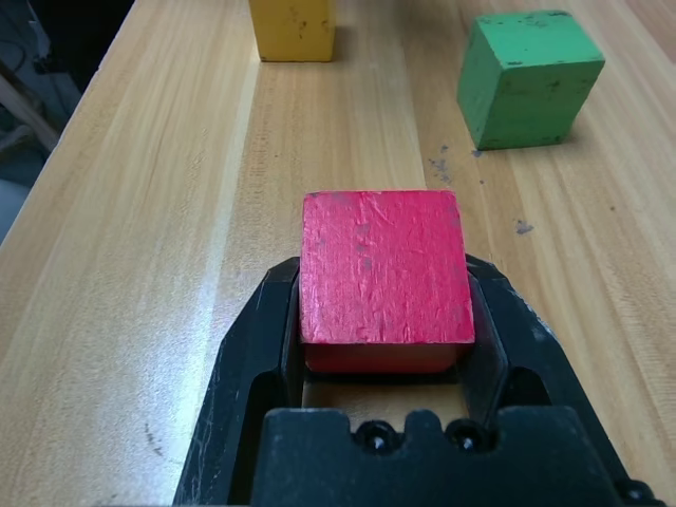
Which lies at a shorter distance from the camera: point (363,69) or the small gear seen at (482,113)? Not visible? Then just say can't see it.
can't see it
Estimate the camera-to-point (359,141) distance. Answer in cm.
Around 18.9 cm.
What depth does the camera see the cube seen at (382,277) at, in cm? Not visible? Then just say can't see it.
The depth is 10.6 cm.
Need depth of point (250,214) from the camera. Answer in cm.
It's roughly 16.6 cm from the lens.
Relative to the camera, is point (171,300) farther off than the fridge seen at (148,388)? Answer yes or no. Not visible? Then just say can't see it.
can't see it
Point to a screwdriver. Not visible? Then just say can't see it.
can't see it
